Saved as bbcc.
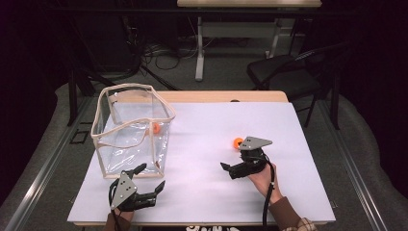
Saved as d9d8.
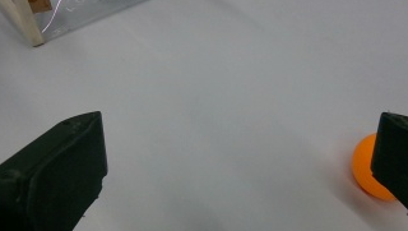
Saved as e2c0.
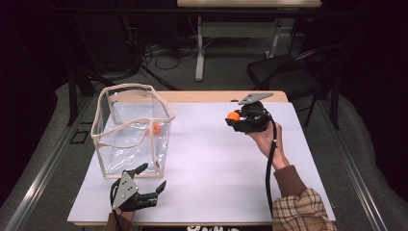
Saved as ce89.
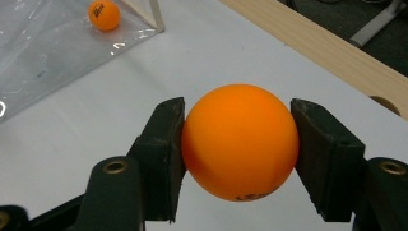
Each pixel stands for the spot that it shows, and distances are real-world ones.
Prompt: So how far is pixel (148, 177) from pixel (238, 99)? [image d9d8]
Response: 89 millimeters

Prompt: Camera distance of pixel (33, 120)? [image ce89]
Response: 302 millimeters

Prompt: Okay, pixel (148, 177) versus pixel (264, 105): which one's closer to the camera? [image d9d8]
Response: pixel (148, 177)

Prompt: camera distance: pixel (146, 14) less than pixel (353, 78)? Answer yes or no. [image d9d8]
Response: no

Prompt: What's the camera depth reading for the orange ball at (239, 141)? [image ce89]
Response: 76 millimeters

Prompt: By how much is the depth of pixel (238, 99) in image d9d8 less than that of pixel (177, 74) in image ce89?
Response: 122 millimeters

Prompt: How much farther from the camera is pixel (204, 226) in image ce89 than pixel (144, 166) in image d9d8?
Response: 61 millimeters

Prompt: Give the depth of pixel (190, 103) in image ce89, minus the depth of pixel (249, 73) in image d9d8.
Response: 85 millimeters

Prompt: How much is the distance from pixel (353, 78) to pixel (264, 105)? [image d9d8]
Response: 84 millimeters

